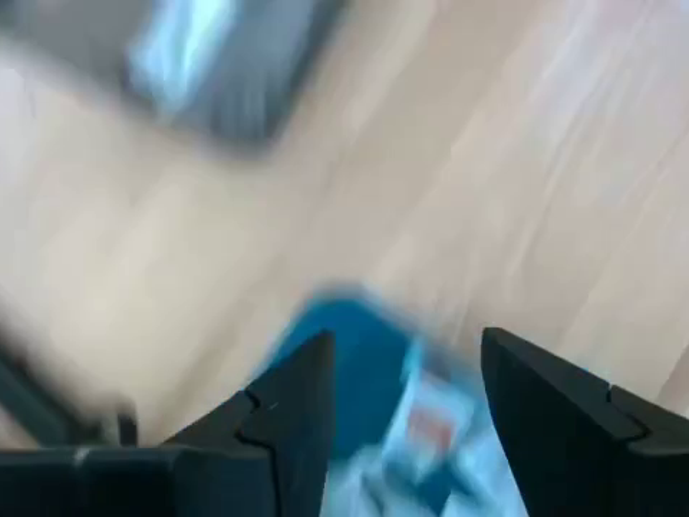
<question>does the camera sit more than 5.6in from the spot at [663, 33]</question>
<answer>yep</answer>
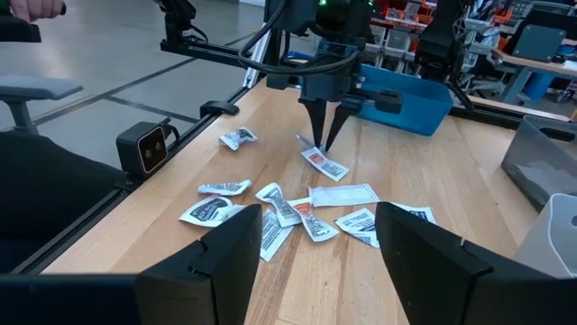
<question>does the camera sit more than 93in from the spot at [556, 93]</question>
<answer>yep</answer>
